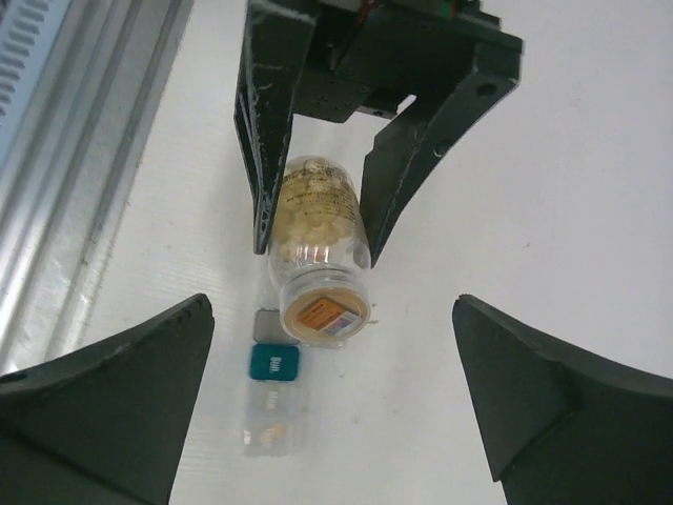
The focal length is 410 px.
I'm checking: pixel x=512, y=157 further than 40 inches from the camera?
no
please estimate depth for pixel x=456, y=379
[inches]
16.1 inches
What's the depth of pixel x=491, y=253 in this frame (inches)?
17.6 inches
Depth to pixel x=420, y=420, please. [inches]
15.3 inches
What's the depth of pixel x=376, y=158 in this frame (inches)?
8.5 inches
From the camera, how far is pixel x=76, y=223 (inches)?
12.6 inches
